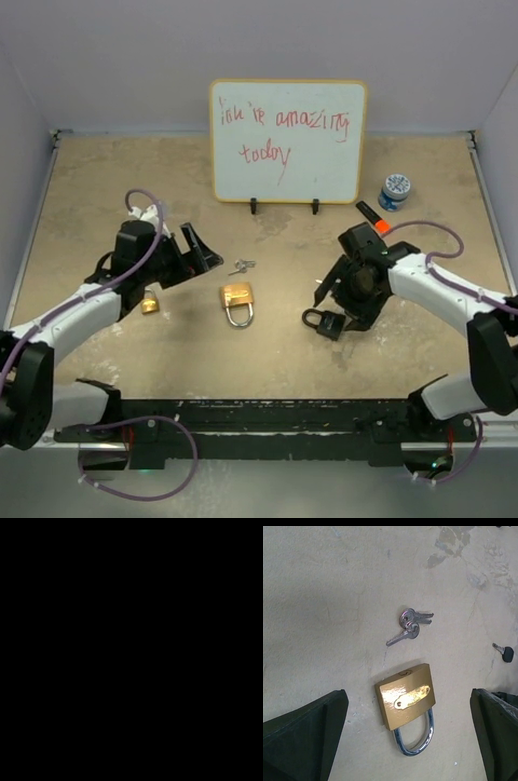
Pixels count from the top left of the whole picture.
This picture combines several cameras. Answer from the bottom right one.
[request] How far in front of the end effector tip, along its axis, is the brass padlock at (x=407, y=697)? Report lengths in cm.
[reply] 4.6 cm
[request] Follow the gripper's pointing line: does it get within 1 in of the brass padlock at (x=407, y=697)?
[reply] no
